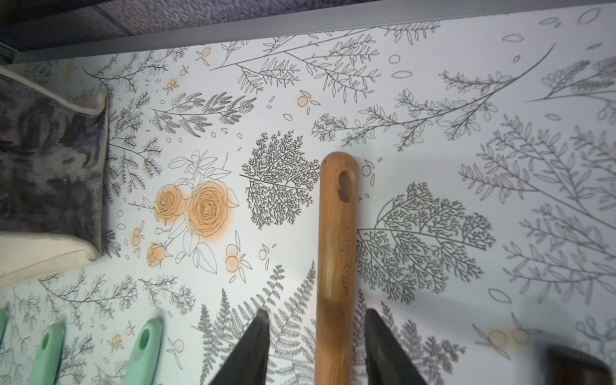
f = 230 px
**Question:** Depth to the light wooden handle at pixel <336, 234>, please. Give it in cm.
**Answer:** About 11.3 cm

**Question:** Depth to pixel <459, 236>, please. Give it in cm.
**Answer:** About 11.3 cm

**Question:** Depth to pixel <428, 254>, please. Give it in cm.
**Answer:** About 11.6 cm

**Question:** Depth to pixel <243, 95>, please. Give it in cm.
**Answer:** About 17.6 cm

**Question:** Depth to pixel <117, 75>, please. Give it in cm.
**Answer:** About 23.9 cm

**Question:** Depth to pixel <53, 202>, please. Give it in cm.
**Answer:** About 19.4 cm

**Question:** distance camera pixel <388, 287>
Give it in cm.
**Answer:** About 12.0 cm

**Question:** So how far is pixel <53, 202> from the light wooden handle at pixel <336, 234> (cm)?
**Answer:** About 24.2 cm

